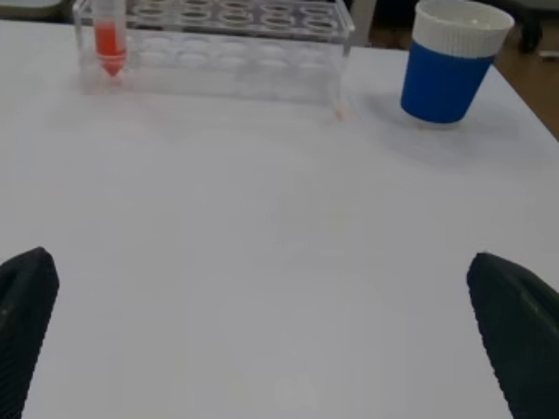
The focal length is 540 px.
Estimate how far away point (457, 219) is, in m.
0.390
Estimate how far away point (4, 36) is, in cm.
58.6
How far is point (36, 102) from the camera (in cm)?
48.1
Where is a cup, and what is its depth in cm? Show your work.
Pixel: (462, 28)
Edges: (410, 54), (488, 68)
Size in pixels = √((488 − 410)² + (68 − 54)²) = 79 px
Real size ≈ 6.4 cm
Depth = focal length × real size / size in pixels = 540 × 6.4 / 79 = 43.7 cm
